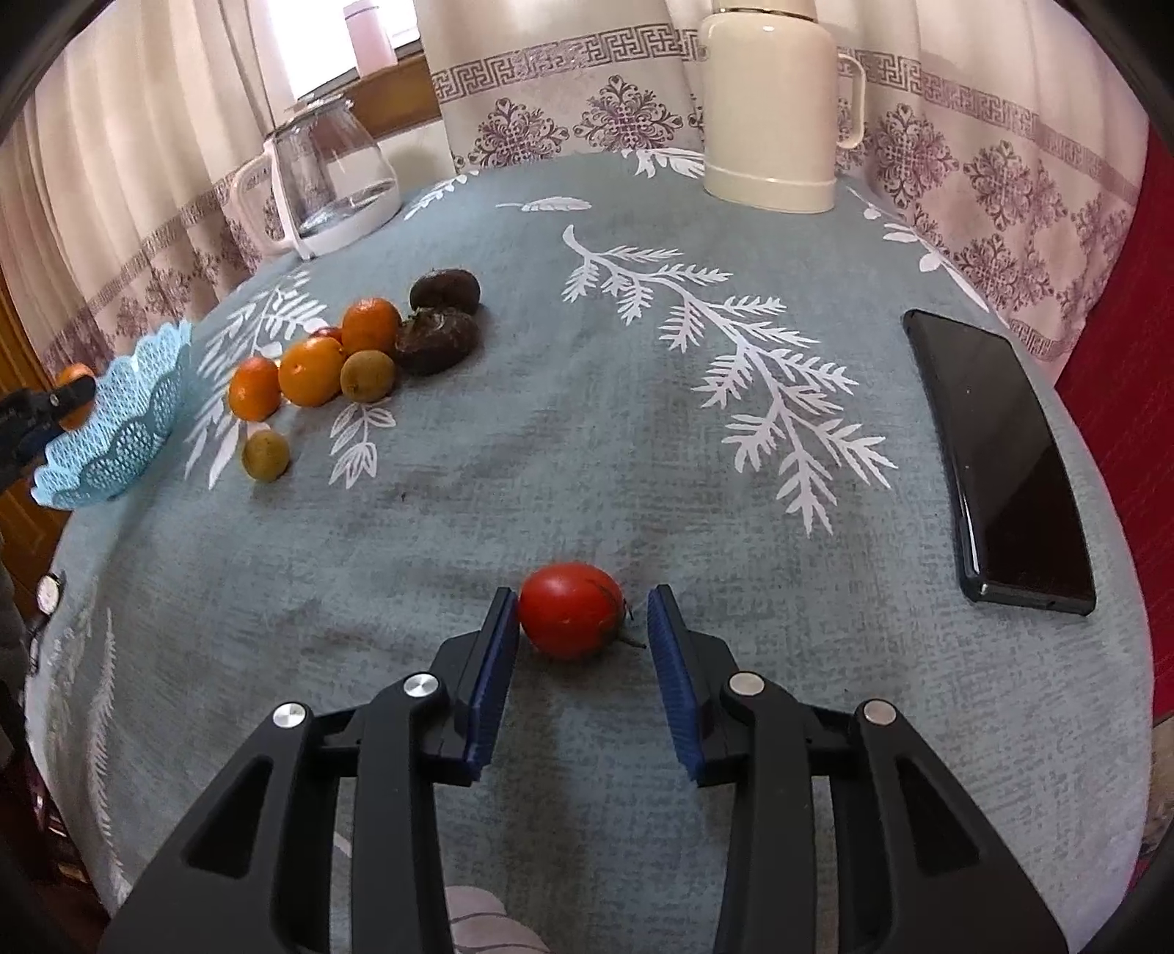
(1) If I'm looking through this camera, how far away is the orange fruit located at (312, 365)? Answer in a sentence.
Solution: It's roughly 20.2 cm from the lens.
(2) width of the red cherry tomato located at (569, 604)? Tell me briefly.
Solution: Approximately 2.7 cm.
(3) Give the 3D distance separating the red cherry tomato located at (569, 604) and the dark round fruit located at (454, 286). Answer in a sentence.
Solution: It's about 19.0 cm.
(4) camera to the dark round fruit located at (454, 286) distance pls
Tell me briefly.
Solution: Roughly 22.2 cm.
